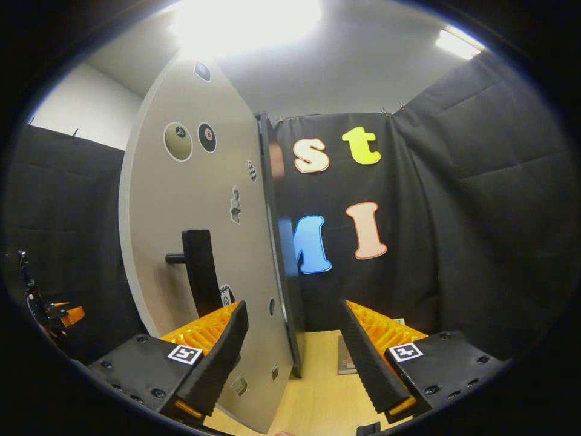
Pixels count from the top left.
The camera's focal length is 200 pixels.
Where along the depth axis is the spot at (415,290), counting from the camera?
~0.658 m
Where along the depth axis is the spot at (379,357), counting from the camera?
~0.061 m
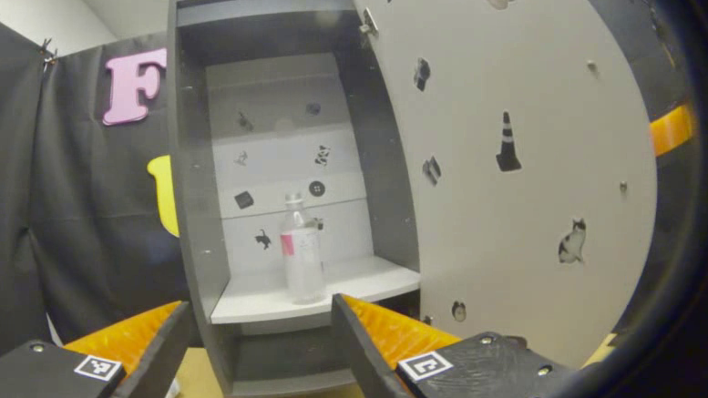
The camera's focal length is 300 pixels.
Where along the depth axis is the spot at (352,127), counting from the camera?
~0.764 m
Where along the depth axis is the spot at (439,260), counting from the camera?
~0.423 m
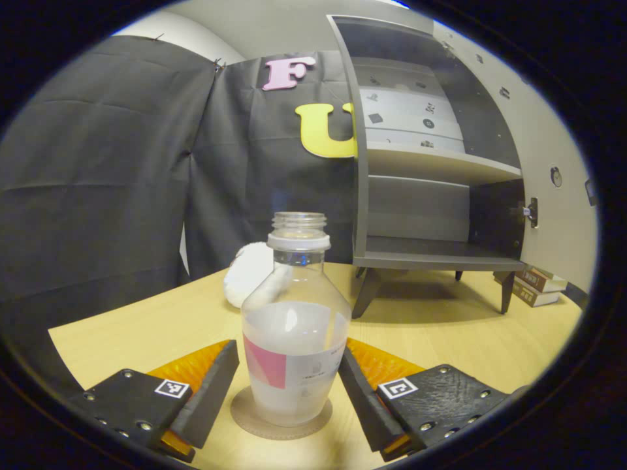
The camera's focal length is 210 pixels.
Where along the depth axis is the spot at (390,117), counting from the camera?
~0.562 m
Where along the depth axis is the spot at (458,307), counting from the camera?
~0.394 m
